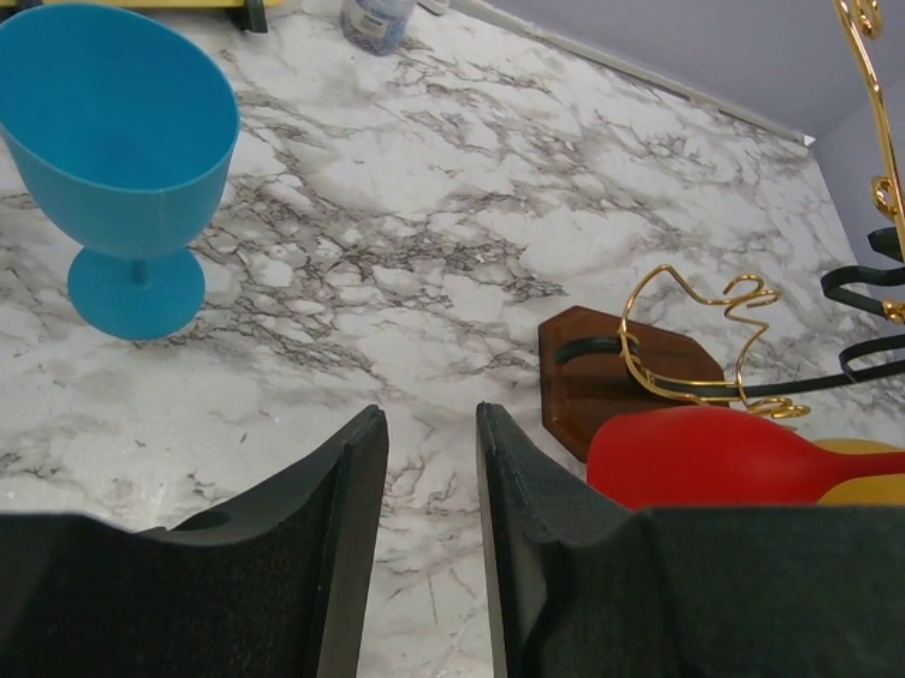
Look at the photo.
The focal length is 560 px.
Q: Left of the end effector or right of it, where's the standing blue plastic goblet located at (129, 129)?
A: Left
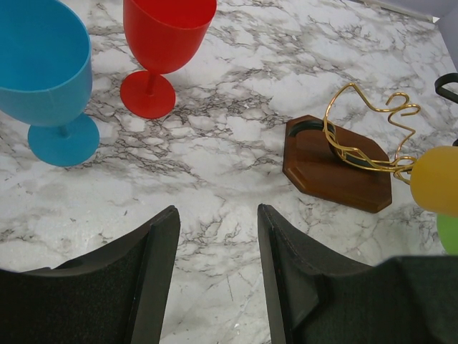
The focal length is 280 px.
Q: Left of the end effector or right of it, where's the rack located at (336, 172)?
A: Right
